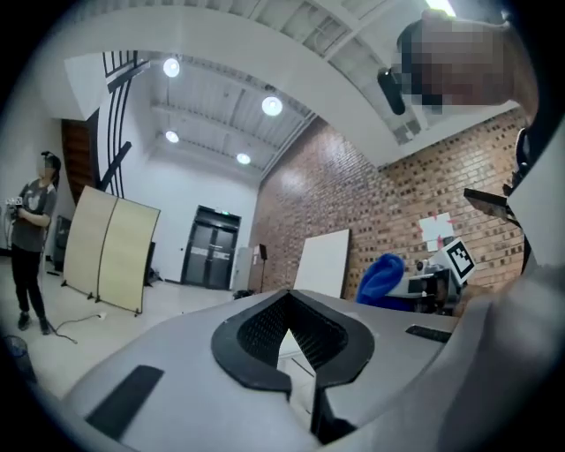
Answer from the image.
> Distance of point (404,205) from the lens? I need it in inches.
The camera is 45.7 inches from point (404,205).
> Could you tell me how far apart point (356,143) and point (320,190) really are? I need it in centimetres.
Somewhere around 126.8 centimetres.
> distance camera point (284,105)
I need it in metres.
About 3.364 metres.
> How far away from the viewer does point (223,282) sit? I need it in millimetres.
Depth: 5039 millimetres.
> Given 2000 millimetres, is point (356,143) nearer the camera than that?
yes
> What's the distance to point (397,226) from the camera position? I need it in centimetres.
119.2 centimetres from the camera.
